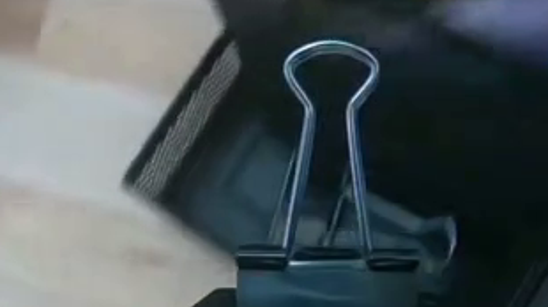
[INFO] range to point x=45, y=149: 20.7cm.
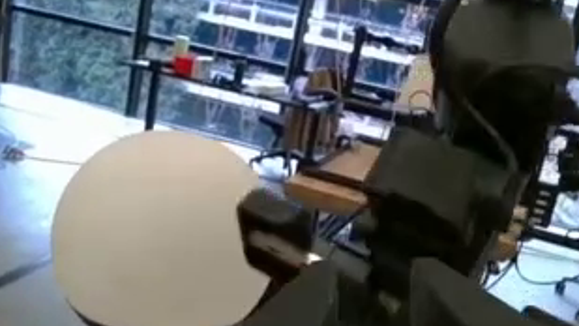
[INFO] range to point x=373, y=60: 408.4cm.
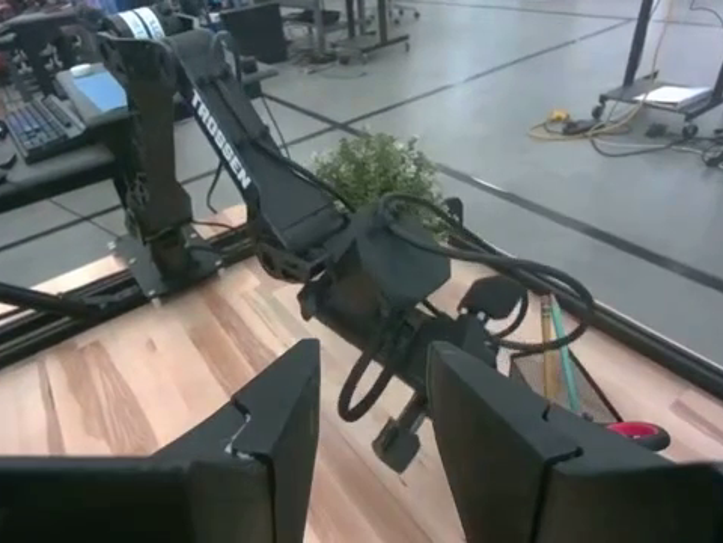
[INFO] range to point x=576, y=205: 240.7cm.
